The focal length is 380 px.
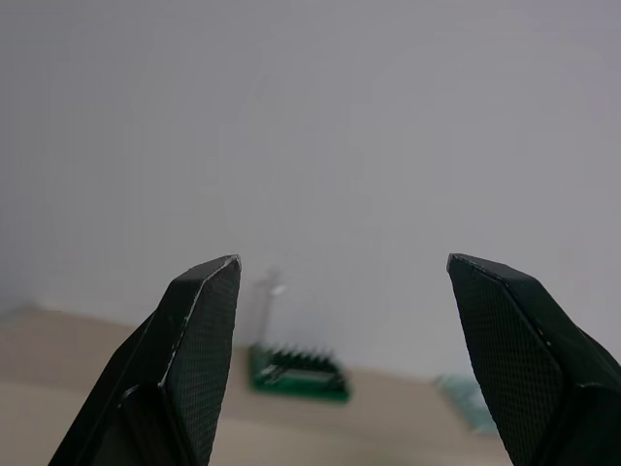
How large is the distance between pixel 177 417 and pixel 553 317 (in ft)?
0.214

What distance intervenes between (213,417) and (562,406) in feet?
0.204

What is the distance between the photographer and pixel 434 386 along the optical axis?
2.282 ft

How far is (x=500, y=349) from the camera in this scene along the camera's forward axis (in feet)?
0.246

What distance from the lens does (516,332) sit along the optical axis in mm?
69

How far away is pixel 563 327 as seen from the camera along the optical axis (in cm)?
6.4

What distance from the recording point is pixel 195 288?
7.3 centimetres

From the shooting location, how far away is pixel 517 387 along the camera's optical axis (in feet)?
0.227

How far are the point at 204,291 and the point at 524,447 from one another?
2.55 inches

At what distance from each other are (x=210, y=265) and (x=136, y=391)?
0.039m

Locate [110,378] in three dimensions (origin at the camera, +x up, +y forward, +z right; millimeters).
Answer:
(-23, 60, -31)

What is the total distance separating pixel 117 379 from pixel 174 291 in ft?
0.061

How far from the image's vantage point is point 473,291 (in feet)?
0.291

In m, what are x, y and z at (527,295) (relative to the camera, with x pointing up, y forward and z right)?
(-0.011, 0.071, 0.041)

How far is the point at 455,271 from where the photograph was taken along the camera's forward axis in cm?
10.0

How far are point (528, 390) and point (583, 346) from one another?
0.040 feet

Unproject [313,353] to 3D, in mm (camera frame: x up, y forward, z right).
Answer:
(-212, 686, 8)

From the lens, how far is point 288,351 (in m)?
0.670
